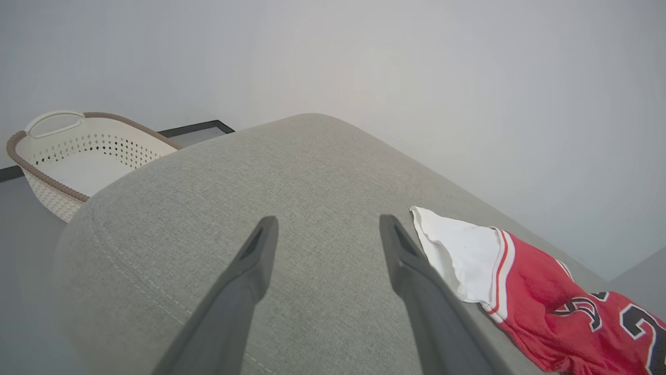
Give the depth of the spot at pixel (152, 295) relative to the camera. 18.7 centimeters, roughly.
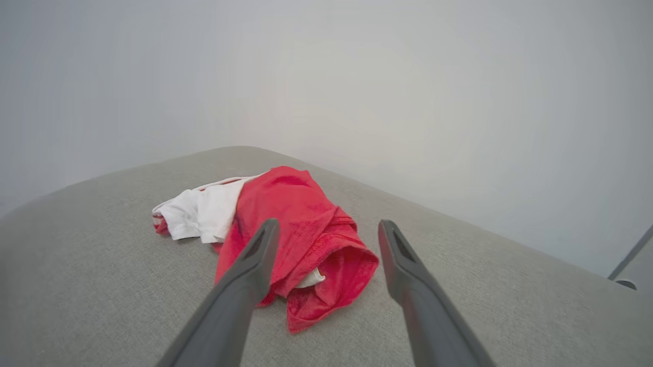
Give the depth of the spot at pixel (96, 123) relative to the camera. 74.5 centimeters, roughly.
